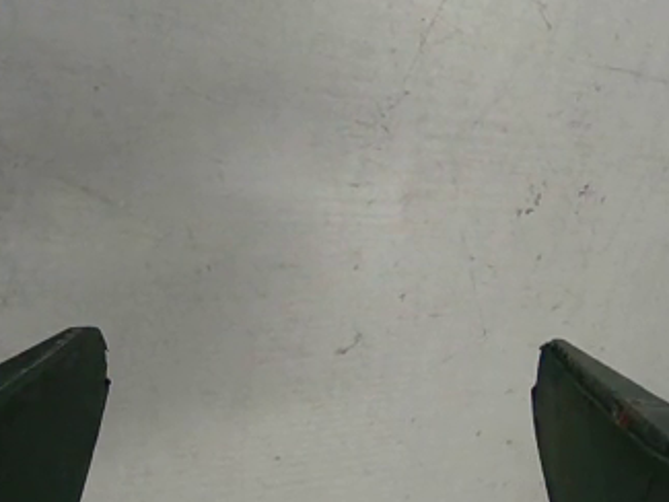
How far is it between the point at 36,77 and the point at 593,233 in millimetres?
204

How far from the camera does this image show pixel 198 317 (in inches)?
8.81

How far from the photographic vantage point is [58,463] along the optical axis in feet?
0.415

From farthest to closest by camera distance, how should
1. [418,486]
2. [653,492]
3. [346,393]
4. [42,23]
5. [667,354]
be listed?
[667,354] → [418,486] → [346,393] → [42,23] → [653,492]

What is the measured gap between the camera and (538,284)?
294mm

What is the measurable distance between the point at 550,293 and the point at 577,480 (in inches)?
7.30

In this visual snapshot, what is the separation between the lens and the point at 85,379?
13.9 centimetres

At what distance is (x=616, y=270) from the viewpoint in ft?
1.035

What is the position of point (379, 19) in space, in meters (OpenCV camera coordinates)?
(0.012, -0.062, 0.218)

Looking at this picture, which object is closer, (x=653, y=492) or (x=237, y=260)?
(x=653, y=492)

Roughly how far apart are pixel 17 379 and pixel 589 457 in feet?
0.268

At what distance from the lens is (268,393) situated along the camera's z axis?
0.247 m

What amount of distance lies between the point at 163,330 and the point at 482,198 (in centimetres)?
11.0

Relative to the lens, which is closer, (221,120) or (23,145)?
(23,145)

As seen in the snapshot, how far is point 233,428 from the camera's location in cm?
24.5

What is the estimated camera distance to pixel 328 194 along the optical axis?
0.756 ft

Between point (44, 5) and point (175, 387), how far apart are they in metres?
0.108

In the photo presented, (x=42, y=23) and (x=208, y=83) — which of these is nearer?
(x=42, y=23)

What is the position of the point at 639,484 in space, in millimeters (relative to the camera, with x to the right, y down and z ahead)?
(36, 28, 95)

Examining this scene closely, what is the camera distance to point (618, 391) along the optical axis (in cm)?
11.1

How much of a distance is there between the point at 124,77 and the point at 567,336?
20.2 cm

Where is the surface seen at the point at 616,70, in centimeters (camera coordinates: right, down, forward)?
(9.5, -6.1, 27.3)

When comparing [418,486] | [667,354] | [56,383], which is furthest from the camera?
[667,354]
